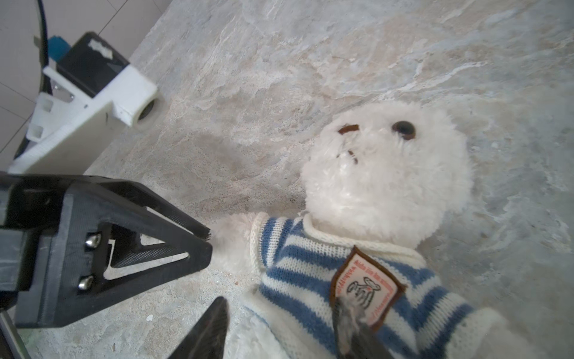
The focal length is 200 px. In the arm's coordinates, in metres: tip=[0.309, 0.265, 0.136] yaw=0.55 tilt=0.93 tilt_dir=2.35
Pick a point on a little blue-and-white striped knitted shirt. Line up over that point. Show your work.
Little blue-and-white striped knitted shirt: at (433, 325)
Going straight down, the gripper lands at: (288, 305)
Offset right in the image ≈ 0.076 m
Offset up in the image ≈ -0.009 m
Image right, in the arm's axes = (cos(yaw), sin(yaw)) = (cos(0.55), sin(0.55)) = (0.853, 0.523)
Image up, in the arm's axes = (-sin(yaw), cos(yaw)) = (-0.523, 0.853)
Move = offset right * image right + offset up * image up = 0.076 * (0.853, 0.523) + (-0.009) * (-0.523, 0.853) = (0.070, 0.032) m
New position = tip + move = (0.309, 0.265) + (0.070, 0.032) = (0.379, 0.297) m
Length of the move = sqrt(0.070^2 + 0.032^2) = 0.077 m
Already lined up (within 0.02 m)? 0.077 >= 0.02, so no
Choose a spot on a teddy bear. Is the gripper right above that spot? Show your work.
Teddy bear: at (387, 170)
Going straight down, the gripper lands at: (288, 305)
Offset right in the image ≈ 0.069 m
Offset up in the image ≈ 0.072 m
Image right, in the arm's axes = (cos(yaw), sin(yaw)) = (cos(0.55), sin(0.55)) = (0.853, 0.523)
Image up, in the arm's axes = (-sin(yaw), cos(yaw)) = (-0.523, 0.853)
Move = offset right * image right + offset up * image up = 0.069 * (0.853, 0.523) + 0.072 * (-0.523, 0.853) = (0.021, 0.098) m
New position = tip + move = (0.309, 0.265) + (0.021, 0.098) = (0.330, 0.363) m
Length of the move = sqrt(0.021^2 + 0.098^2) = 0.100 m
Lined up (within 0.02 m)? 0.100 >= 0.02, so no
